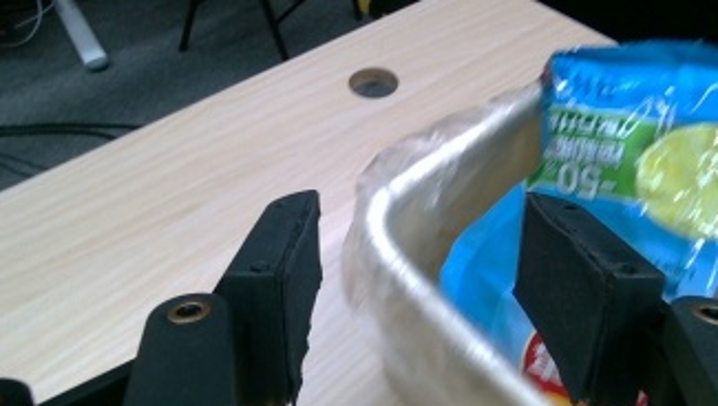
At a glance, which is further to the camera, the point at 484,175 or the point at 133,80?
the point at 133,80

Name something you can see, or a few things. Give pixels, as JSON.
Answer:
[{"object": "bag", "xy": [663, 153]}]

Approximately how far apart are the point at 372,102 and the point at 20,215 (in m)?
0.30

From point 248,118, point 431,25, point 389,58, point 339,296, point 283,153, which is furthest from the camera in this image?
point 431,25

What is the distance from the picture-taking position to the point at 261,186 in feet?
1.29

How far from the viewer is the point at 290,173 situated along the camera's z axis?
403 millimetres

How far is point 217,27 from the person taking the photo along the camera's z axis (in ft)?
5.48

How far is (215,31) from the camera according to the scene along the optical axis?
1658 millimetres

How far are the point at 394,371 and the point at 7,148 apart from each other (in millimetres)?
1469

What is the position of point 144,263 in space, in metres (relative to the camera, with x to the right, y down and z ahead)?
(-0.154, 0.044, 0.352)

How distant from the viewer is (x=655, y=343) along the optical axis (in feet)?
0.23

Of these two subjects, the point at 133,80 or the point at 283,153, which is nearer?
the point at 283,153

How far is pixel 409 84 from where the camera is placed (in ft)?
1.55

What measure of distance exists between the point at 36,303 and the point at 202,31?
150.9 cm

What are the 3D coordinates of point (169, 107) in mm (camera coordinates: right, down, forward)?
(-552, -280, 1424)

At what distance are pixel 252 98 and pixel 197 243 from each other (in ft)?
0.55

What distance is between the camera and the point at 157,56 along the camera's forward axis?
5.178ft

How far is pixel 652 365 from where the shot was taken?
6.9 centimetres
